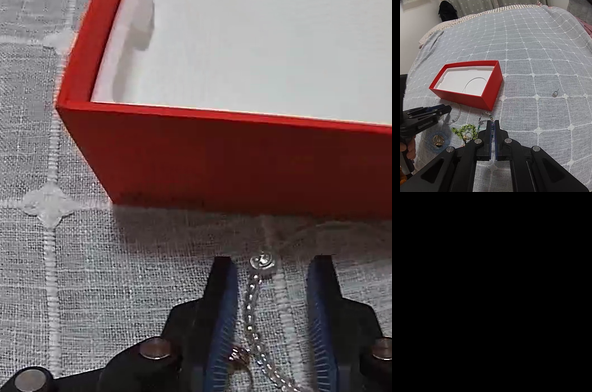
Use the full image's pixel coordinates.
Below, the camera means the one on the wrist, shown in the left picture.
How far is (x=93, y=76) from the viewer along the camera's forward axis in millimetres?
101

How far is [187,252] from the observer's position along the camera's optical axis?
5.17 inches

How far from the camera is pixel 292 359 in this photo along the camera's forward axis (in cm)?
11.6

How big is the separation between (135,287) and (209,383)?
2.36 inches

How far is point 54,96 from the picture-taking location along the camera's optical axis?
15.3 cm

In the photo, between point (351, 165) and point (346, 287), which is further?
point (346, 287)

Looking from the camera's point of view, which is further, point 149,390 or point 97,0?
point 97,0

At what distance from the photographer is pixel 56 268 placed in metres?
0.129

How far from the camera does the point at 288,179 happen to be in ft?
0.353

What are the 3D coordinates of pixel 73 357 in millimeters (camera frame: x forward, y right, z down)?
(117, -38, 48)

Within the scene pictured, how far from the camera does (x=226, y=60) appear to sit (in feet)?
0.377

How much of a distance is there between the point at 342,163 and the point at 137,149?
0.160 ft

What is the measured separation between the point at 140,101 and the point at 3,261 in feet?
0.235

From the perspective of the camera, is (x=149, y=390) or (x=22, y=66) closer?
(x=149, y=390)

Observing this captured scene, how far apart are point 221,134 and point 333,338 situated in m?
0.048

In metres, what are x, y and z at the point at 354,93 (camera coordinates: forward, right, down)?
(0.109, 0.044, -0.029)

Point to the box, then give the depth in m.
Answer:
(351, 166), 0.097 m

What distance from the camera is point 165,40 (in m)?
0.118
